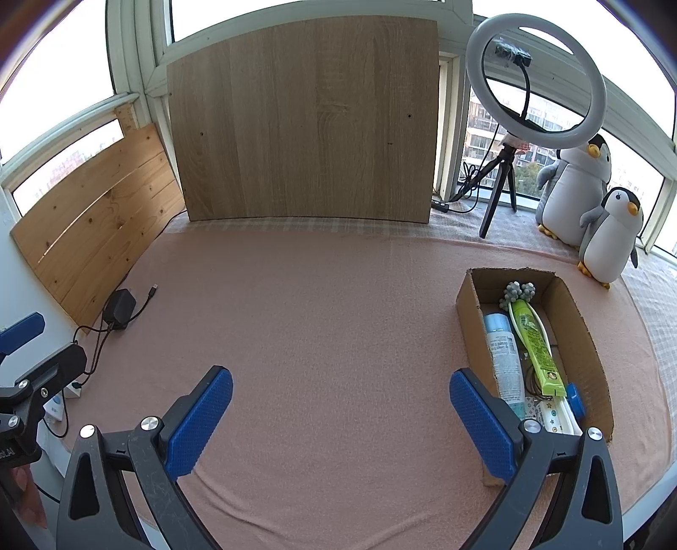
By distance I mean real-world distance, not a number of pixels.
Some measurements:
(1) The point at (x=188, y=116) from the point at (x=380, y=410), distance? A rough figure will do. Reply in plain English.
Solution: The vector from the point at (x=188, y=116) to the point at (x=380, y=410) has a length of 63 cm.
(2) The point at (x=444, y=430) from the point at (x=298, y=86), distance? A rough figure will do. Reply in plain English.
Solution: The vector from the point at (x=444, y=430) to the point at (x=298, y=86) has a length of 55 cm.
(3) The point at (x=508, y=327) from the point at (x=409, y=257), distance? A rough figure will do. Reply in plain English.
Solution: The vector from the point at (x=508, y=327) to the point at (x=409, y=257) has a length of 20 cm.
(4) Which of the point at (x=409, y=257) and the point at (x=508, y=327) is the camera farther from? Reply in plain English.
Solution: Of the point at (x=409, y=257) and the point at (x=508, y=327), the one sitting further away is the point at (x=409, y=257).
(5) Which has the larger depth value, the point at (x=444, y=430) or the point at (x=188, y=116)? Reply in plain English.
Solution: As for the point at (x=444, y=430) and the point at (x=188, y=116), the farther away is the point at (x=188, y=116).
(6) Does the point at (x=380, y=410) sit beyond the 10 cm mark from the camera? Yes or no?
Solution: yes
